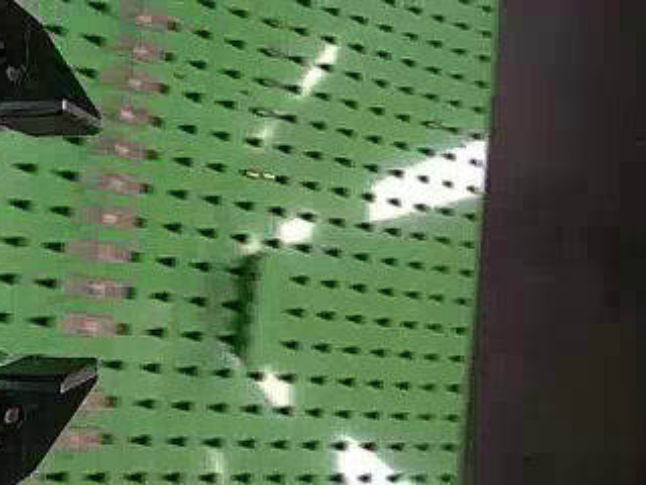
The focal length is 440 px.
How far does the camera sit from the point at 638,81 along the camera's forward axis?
104.6 centimetres

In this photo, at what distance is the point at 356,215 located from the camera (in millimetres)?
714

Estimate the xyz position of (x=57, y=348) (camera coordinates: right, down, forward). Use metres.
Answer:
(-0.353, 0.141, 0.550)

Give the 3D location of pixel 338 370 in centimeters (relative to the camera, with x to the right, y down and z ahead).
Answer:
(2.2, 20.1, 68.3)

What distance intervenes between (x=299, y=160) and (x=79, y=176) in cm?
32.0

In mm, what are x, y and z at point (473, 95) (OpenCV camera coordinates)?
(270, -265, 812)

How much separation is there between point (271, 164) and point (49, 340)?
39.6cm

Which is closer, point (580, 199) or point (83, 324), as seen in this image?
point (83, 324)

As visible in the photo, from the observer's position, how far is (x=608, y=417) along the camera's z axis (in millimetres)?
951

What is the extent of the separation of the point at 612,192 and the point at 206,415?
0.960 m

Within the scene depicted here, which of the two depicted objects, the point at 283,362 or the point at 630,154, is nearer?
the point at 283,362

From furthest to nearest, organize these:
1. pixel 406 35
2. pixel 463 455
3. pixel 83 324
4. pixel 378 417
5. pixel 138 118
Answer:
pixel 463 455, pixel 406 35, pixel 378 417, pixel 138 118, pixel 83 324

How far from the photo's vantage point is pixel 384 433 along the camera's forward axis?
27.62 inches

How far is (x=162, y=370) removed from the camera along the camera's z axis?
0.594 meters

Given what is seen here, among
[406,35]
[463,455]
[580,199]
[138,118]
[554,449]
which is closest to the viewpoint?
[138,118]

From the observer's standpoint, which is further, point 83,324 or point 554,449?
point 554,449

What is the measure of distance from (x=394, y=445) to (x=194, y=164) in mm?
546

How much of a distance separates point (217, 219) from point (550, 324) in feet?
2.336

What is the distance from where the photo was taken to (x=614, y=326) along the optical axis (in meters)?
0.977

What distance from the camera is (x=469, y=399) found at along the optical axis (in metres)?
0.843

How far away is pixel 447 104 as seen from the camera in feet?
2.596

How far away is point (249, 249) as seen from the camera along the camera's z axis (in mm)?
650

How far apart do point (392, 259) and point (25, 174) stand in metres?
0.558
